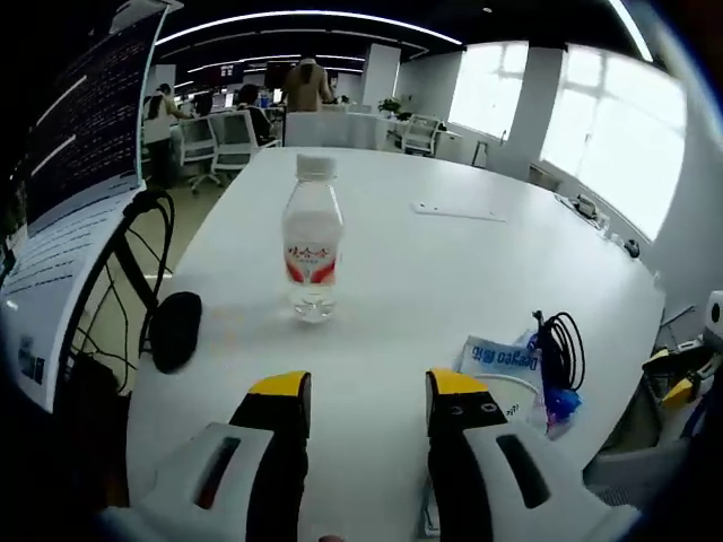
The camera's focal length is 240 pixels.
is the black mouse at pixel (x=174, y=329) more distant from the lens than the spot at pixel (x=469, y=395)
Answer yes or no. yes
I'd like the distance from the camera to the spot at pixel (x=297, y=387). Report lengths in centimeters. Roughly 8.7 centimeters from the viewpoint.
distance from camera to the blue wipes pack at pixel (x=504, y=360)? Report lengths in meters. About 0.219 meters.
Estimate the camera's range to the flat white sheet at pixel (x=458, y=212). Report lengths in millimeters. 547 millimeters from the camera.
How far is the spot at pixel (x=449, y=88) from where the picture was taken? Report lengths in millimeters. Depth: 3540 millimeters.
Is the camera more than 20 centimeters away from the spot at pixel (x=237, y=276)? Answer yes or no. yes
